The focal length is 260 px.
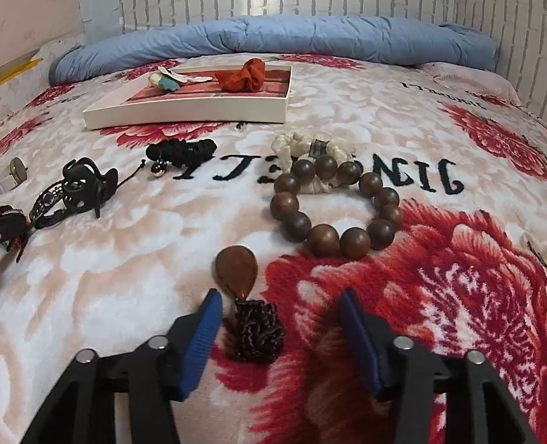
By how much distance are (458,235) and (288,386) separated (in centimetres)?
16.0

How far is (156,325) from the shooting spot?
11.5cm

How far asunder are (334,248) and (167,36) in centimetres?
105.1

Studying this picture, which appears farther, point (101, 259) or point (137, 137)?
point (137, 137)

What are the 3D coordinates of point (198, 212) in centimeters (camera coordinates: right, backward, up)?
(-5.5, -18.7, 0.7)

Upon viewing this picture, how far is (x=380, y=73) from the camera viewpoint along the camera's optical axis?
60.3cm

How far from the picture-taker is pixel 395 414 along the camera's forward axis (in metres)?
0.047

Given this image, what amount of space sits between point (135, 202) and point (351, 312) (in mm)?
181

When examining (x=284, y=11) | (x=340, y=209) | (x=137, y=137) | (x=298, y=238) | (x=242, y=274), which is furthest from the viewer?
(x=284, y=11)

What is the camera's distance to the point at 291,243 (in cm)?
16.4

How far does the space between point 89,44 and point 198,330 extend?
180.2 centimetres

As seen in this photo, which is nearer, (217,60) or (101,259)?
(101,259)

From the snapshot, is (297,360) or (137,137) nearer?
(297,360)

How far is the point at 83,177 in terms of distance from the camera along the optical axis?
17.0cm

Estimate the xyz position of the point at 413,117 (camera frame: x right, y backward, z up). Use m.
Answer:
(0.218, -0.344, 0.165)

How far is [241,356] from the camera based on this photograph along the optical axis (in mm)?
104

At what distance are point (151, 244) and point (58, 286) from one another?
0.243 feet

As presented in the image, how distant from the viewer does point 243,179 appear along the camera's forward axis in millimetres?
224

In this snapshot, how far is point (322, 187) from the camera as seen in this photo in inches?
7.94

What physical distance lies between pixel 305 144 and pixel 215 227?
11.6 cm

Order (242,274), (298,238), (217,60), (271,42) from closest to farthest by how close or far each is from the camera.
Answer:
(242,274) < (298,238) < (217,60) < (271,42)

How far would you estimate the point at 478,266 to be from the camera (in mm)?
131

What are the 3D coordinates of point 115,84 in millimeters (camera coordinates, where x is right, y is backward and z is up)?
(-470, -594, 407)
